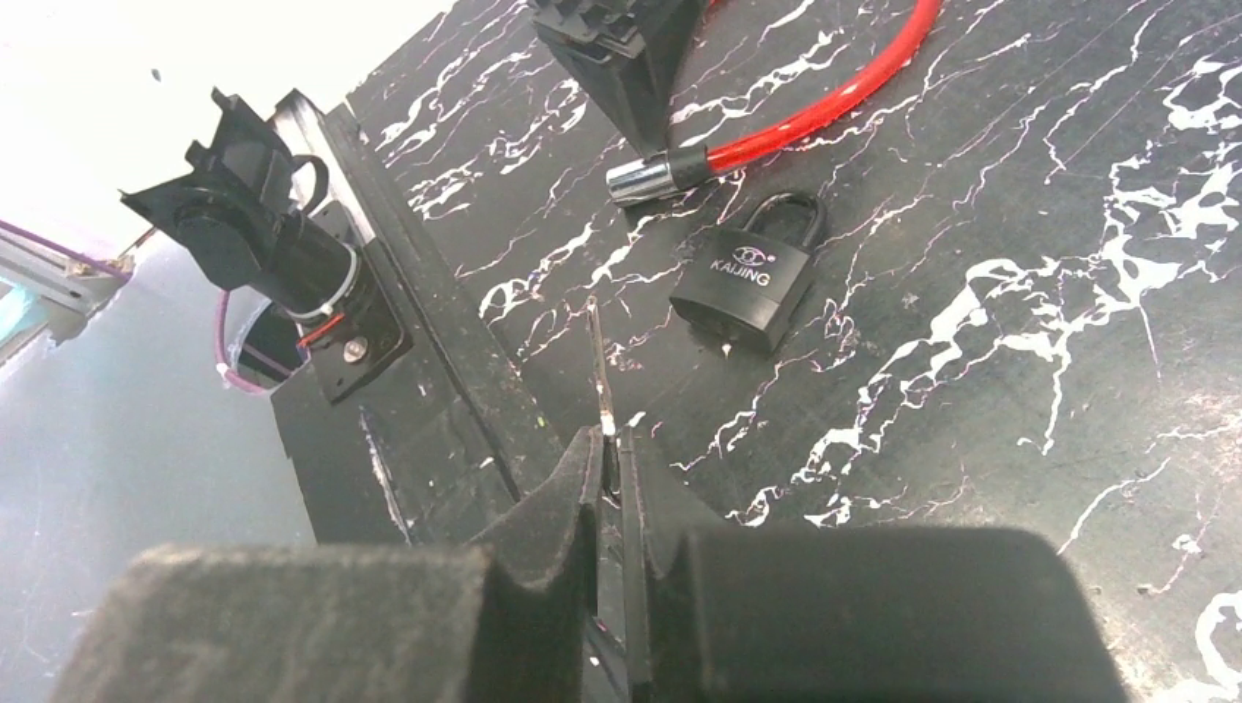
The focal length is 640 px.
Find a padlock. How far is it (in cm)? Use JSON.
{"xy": [738, 292], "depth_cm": 29.8}
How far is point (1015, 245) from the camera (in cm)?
28.2
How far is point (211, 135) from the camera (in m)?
0.349
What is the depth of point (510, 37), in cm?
54.4
